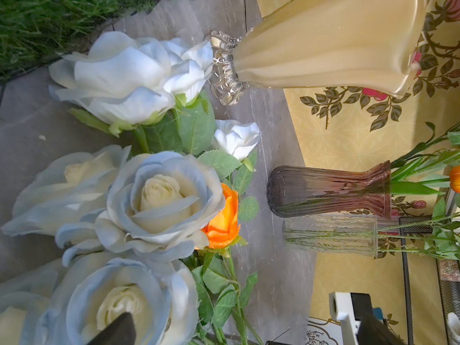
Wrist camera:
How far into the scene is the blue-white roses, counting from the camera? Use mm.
The distance from the camera to the blue-white roses is 149 millimeters.
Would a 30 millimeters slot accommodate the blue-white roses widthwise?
No
